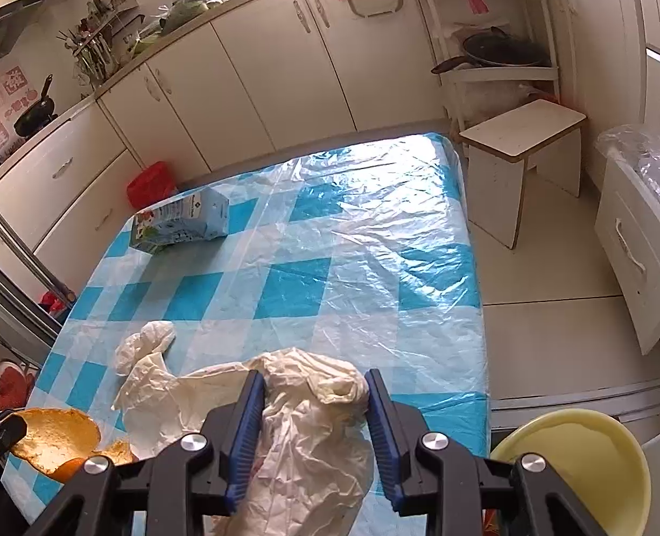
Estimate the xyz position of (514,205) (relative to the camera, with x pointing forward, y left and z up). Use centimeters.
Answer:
(65.8, -41.7, 15.0)

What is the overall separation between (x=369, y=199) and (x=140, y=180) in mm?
1475

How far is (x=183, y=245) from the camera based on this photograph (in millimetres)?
369

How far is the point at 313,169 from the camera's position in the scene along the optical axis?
377mm

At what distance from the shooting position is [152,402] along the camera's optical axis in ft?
0.43

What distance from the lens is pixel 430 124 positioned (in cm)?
115.2

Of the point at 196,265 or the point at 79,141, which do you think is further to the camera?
the point at 79,141

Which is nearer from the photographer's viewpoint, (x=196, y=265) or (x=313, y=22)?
(x=196, y=265)

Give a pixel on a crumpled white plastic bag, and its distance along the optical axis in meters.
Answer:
(303,455), 0.095 meters

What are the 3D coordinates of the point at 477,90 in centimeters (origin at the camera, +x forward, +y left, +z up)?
(84.8, -45.8, 55.8)

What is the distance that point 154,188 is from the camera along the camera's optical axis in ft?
4.48

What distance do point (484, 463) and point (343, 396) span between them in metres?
0.05

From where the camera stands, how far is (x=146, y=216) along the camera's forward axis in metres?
0.34

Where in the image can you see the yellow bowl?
(577, 477)

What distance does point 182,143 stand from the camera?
1.40m

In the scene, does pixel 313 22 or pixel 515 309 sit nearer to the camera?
pixel 515 309

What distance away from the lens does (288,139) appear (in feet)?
4.41

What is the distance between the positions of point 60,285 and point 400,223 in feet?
3.29

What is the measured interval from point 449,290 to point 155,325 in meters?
0.24
